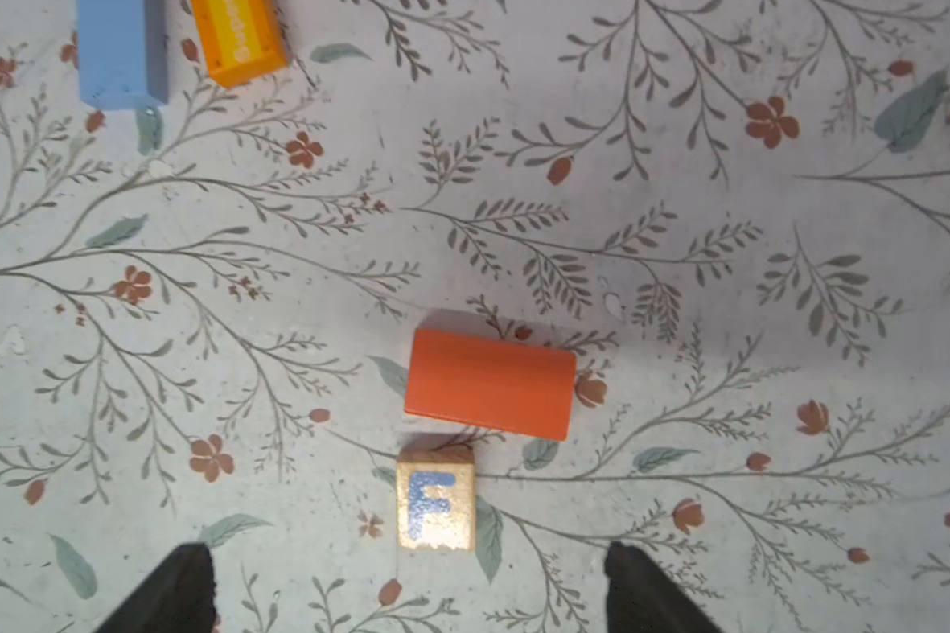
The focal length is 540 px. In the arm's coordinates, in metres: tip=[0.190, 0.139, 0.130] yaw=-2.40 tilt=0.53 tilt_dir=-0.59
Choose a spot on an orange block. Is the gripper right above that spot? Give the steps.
Orange block: pixel (482, 381)
Going straight down, the gripper lands at: (445, 420)
Offset right in the picture ≈ 0.014 m
Offset up in the picture ≈ 0.017 m
Picture right, in the arm's axes = (cos(yaw), sin(yaw)) = (cos(-2.40), sin(-2.40)) = (-0.737, -0.675)
Picture up, in the arm's axes = (-sin(yaw), cos(yaw)) = (0.675, -0.737)
Move = offset right · picture right + offset up · picture up = 0.014 · (-0.737, -0.675) + 0.017 · (0.675, -0.737) = (0.001, -0.022) m
New position = tip + move = (0.190, 0.139) + (0.001, -0.022) = (0.191, 0.117) m
Length of the move = √(0.001² + (-0.022)²) = 0.022 m
Lined up (within 0.02 m)? 0.022 ≥ 0.02, so no
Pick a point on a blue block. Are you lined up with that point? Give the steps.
Blue block: pixel (122, 76)
Going straight down, the gripper lands at: (445, 420)
Offset right in the picture ≈ -0.124 m
Offset up in the picture ≈ 0.126 m
Picture right, in the arm's axes = (cos(yaw), sin(yaw)) = (cos(-2.40), sin(-2.40)) = (-0.737, -0.675)
Picture up, in the arm's axes = (-sin(yaw), cos(yaw)) = (0.675, -0.737)
Move = offset right · picture right + offset up · picture up = -0.124 · (-0.737, -0.675) + 0.126 · (0.675, -0.737) = (0.176, -0.009) m
New position = tip + move = (0.190, 0.139) + (0.176, -0.009) = (0.366, 0.130) m
Length of the move = √(0.176² + (-0.009)²) = 0.176 m
Lined up (within 0.02 m)? 0.176 ≥ 0.02, so no
